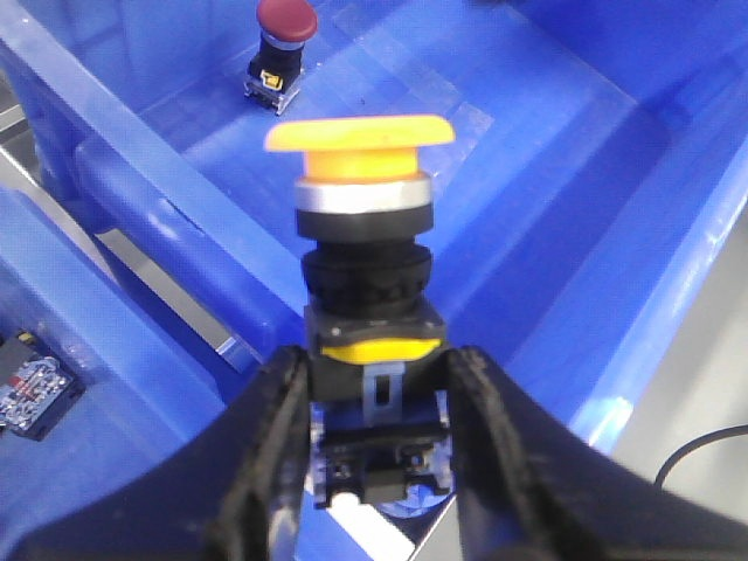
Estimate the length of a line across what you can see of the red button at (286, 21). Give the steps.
Actual size ≈ 3.7 cm
Edge pixels: (258, 21), (317, 21)
Size in pixels = 317 - 258 = 59 px
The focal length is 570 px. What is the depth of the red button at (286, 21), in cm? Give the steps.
Distance from the camera = focal length * actual size / size in pixels = 570 * 3.7 / 59 = 35.7 cm
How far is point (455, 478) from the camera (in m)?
0.107
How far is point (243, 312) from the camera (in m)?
0.213
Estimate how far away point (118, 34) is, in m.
0.333
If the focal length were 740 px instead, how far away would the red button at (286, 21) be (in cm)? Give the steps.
Distance from the camera = focal length * actual size / size in pixels = 740 * 3.7 / 59 = 46.4 cm
